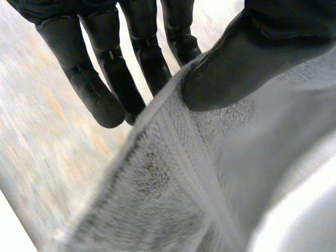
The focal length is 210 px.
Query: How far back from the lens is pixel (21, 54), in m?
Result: 0.57 metres
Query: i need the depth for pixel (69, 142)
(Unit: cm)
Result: 56 centimetres
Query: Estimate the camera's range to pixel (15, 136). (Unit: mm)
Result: 546 millimetres
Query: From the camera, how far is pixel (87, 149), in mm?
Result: 556 millimetres
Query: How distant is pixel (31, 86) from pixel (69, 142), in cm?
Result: 19 centimetres
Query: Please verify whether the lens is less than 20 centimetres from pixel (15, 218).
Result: No
